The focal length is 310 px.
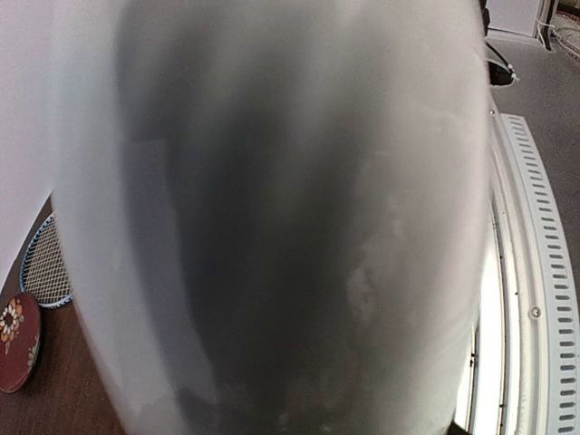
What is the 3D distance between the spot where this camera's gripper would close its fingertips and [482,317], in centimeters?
20.8

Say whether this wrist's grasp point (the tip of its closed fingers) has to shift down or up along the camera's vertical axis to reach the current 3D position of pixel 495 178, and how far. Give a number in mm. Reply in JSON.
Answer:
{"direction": "up", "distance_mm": 107}

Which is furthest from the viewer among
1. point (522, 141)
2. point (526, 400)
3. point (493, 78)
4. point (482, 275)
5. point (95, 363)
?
point (493, 78)

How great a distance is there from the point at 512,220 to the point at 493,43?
1.456 feet

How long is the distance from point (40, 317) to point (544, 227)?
62.7 cm

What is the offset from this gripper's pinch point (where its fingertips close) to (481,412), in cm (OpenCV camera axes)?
(14.6, 9.6, 9.0)

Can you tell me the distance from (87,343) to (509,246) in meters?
0.477

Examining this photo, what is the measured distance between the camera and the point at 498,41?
17.81 inches

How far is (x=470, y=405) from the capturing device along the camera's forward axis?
18.9 cm

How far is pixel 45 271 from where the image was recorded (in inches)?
14.35

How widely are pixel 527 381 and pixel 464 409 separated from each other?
0.204 ft

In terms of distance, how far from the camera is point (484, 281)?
239 mm

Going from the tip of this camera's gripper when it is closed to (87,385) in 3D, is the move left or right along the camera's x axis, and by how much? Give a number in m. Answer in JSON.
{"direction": "left", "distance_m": 0.241}

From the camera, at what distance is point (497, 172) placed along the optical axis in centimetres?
29.6

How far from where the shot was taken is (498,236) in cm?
25.8

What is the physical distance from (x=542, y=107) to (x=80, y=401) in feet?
2.406

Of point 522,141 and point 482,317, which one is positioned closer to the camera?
point 482,317

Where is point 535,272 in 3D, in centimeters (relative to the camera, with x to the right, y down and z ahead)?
(22.6, 4.3, 22.9)

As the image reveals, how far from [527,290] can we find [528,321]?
0.030m

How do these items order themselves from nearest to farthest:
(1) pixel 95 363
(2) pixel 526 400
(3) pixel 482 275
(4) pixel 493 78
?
(2) pixel 526 400
(3) pixel 482 275
(1) pixel 95 363
(4) pixel 493 78

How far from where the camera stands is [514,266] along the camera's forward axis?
238mm

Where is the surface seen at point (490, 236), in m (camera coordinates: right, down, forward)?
(0.191, 0.009, 0.261)

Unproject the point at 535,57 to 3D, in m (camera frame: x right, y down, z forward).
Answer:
(0.463, -0.330, 0.407)

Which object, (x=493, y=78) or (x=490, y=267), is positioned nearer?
(x=490, y=267)

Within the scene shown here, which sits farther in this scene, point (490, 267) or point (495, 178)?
point (495, 178)

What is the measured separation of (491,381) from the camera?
0.634 ft

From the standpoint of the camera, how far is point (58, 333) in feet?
0.994
